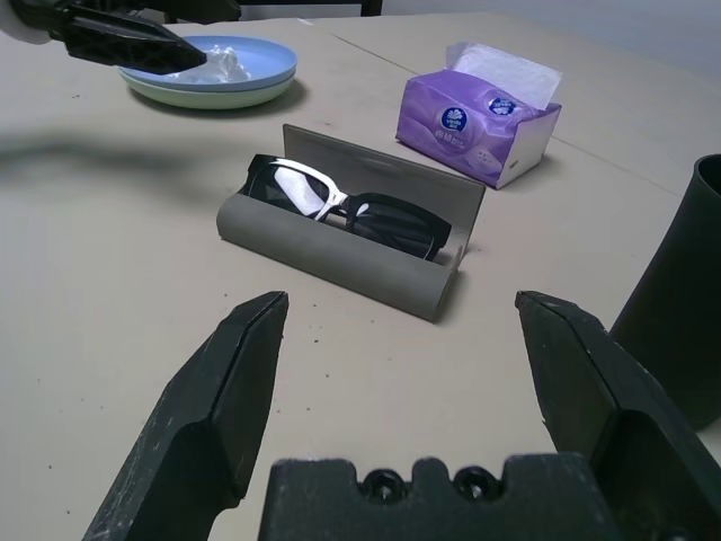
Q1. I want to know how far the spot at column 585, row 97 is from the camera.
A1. 64.4 centimeters

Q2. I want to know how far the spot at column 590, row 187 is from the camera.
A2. 41.5 centimeters

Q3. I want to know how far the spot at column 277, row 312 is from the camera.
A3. 11.3 centimeters

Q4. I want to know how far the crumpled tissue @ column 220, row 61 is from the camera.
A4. 43.0 centimeters

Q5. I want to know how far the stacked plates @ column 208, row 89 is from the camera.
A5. 41.5 centimeters

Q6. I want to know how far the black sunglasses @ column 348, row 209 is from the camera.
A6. 28.1 centimeters

